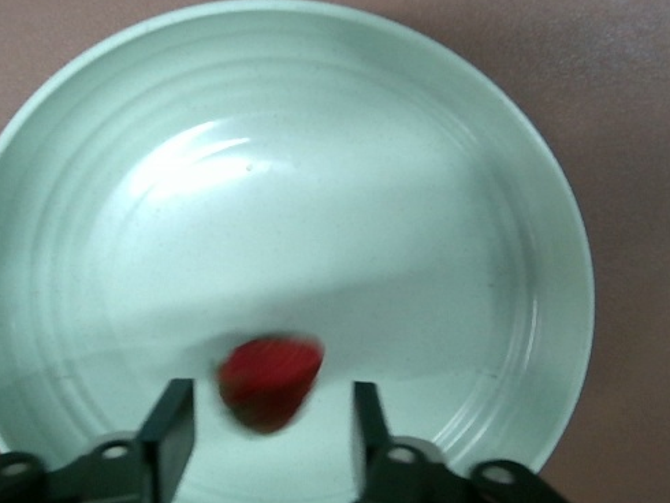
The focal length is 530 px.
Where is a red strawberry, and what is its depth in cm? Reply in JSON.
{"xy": [270, 380], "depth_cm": 17.6}
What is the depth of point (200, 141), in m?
0.171
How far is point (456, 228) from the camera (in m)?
0.174
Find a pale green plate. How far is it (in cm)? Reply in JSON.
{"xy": [55, 168], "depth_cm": 16.4}
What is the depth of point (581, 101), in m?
0.173
